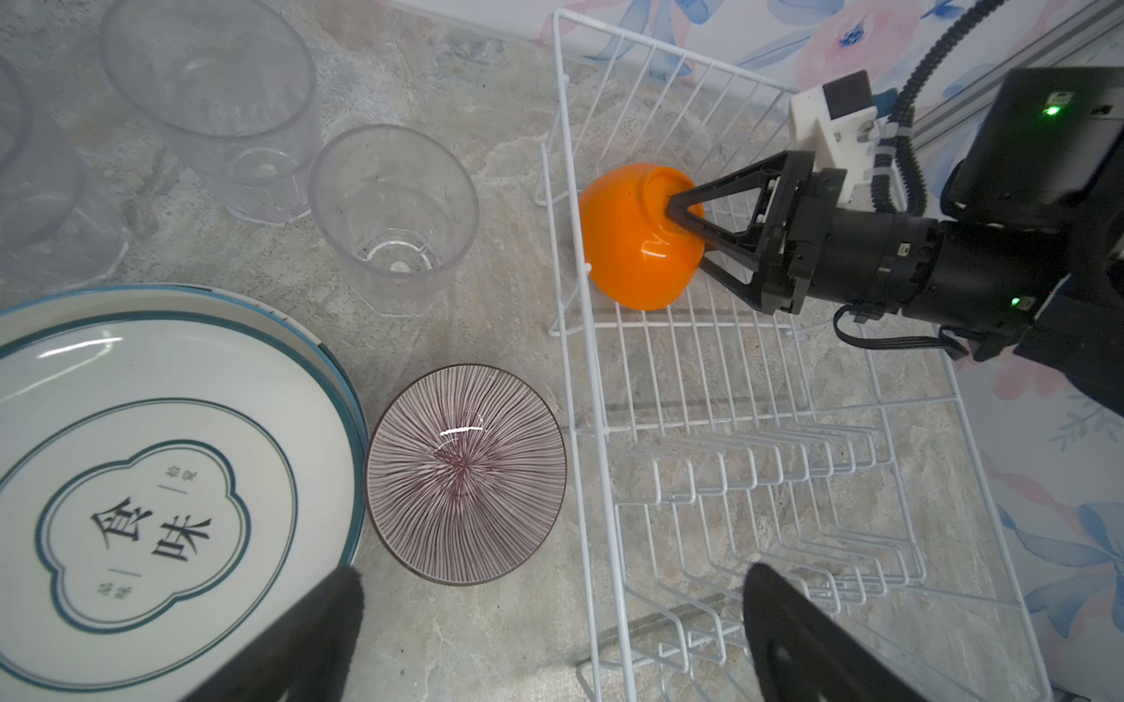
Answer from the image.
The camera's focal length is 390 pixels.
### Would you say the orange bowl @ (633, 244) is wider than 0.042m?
Yes

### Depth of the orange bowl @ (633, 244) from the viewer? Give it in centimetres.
The camera is 28.4cm from the orange bowl @ (633, 244).

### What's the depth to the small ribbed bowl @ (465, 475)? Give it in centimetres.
I'd say 26.7cm.

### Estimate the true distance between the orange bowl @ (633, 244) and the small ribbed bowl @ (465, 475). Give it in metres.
Around 0.192m, point to point.

